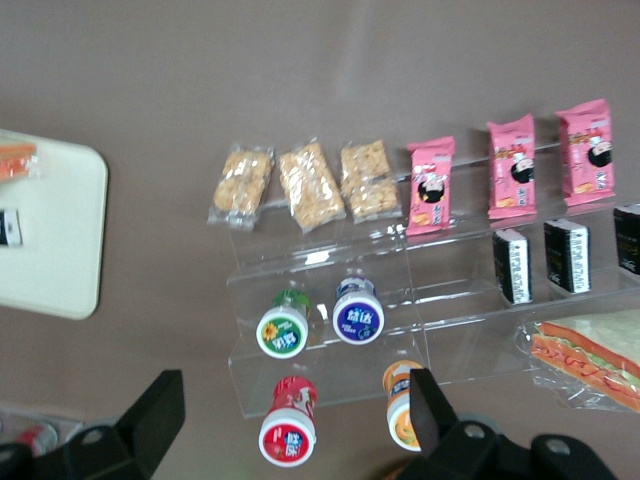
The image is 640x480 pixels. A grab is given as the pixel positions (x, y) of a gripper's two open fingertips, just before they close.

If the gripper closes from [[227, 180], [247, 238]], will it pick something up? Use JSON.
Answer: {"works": false, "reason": "slips"}

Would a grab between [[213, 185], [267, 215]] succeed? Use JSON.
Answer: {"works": true}

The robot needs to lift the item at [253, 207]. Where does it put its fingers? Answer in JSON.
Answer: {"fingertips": [[214, 178], [273, 195]]}

